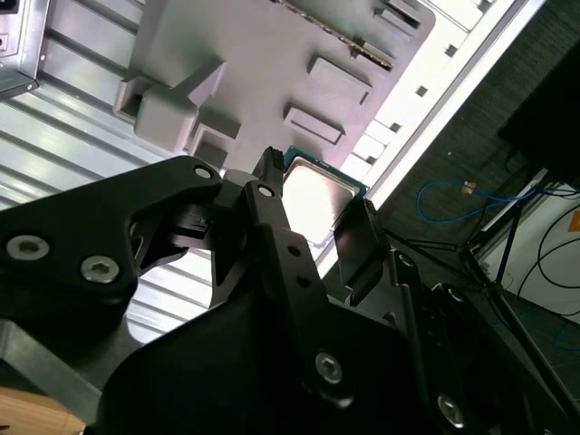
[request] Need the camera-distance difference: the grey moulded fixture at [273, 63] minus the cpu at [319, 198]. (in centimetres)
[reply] 15.2
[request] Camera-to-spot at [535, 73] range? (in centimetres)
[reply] 110.4
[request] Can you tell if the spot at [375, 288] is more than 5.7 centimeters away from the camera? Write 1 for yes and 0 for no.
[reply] 1
